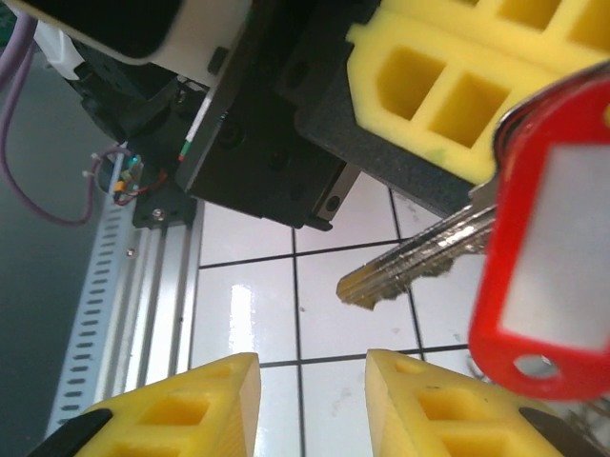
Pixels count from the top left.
If a gripper meant to grasp the rightmost of the red tag at <548, 287> or the key at <419, 255> in the image slipped onto the other one, which did it end up grasping?
=> the key
If I crop a thin strip at a time from the left side, which of the key at <419, 255> or the red tag at <548, 287> stays in the picture longer?
=> the red tag
